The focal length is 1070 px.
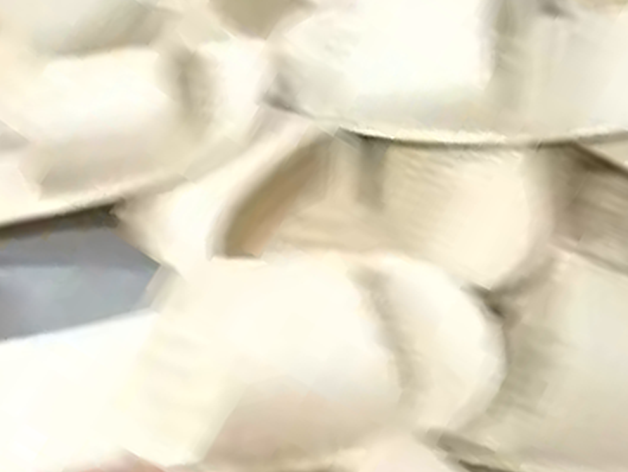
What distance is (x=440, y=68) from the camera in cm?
52.4

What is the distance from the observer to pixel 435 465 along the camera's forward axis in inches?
15.23

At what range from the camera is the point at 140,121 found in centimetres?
55.1

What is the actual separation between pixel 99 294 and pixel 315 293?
16.7 centimetres

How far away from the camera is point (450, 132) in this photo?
1.736ft

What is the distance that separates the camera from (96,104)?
1.857 feet

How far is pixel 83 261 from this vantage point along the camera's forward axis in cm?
60.0

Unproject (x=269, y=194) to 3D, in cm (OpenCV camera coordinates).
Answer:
(-2.1, -2.0, 51.5)

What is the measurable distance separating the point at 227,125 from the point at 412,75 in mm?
95

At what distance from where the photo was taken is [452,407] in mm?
447

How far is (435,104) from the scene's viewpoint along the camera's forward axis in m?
0.526

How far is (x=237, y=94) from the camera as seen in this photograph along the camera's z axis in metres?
0.549

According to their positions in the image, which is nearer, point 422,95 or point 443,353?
point 443,353

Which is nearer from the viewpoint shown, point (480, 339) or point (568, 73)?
point (480, 339)

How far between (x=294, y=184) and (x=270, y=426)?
142mm

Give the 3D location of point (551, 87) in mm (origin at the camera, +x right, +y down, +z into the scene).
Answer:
(120, -76, 539)

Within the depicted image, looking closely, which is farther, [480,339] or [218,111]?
[218,111]

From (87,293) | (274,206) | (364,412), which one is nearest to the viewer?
(364,412)

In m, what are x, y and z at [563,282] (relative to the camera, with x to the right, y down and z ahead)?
(0.116, 0.022, 0.494)

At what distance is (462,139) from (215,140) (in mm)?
123

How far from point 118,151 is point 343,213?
0.119 m

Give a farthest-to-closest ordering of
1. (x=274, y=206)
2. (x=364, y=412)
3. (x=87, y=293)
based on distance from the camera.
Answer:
(x=87, y=293), (x=274, y=206), (x=364, y=412)

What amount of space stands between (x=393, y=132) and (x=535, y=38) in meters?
0.097
